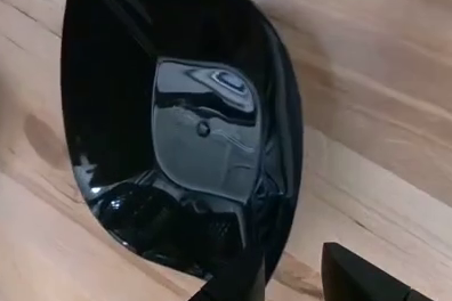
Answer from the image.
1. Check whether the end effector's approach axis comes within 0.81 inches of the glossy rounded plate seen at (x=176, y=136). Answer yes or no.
no
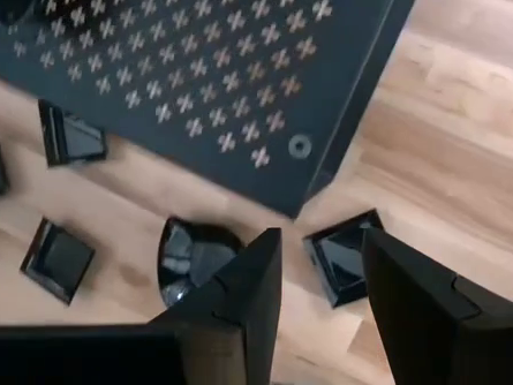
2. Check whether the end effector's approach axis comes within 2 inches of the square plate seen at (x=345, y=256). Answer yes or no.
no
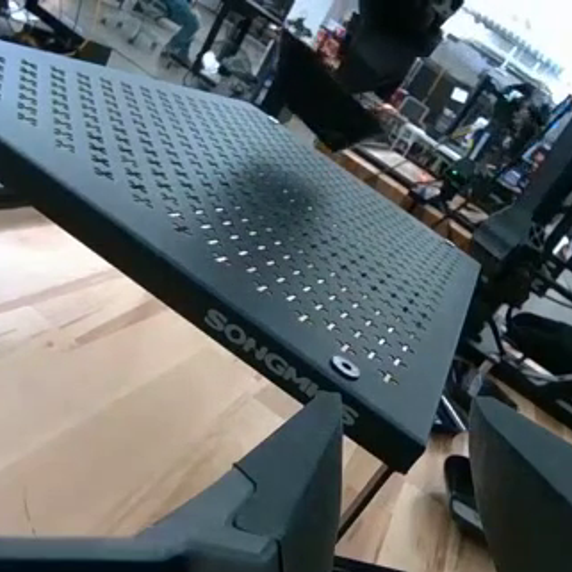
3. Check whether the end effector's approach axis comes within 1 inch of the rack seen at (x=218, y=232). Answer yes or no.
no
